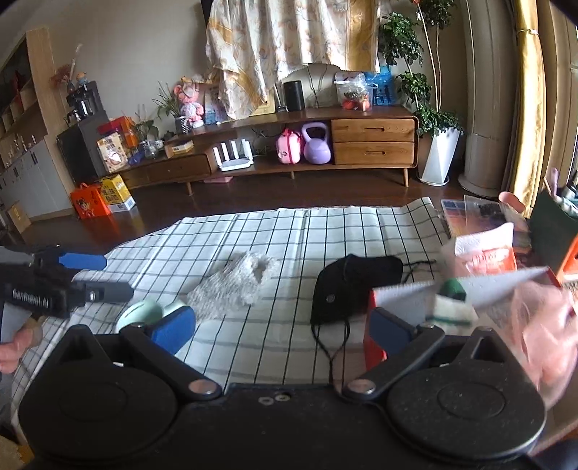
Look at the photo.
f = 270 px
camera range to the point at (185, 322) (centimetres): 11.3
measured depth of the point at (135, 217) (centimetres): 189.4
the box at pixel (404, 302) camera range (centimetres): 28.1
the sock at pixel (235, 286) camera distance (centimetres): 43.7
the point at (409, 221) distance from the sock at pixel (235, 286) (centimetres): 37.7
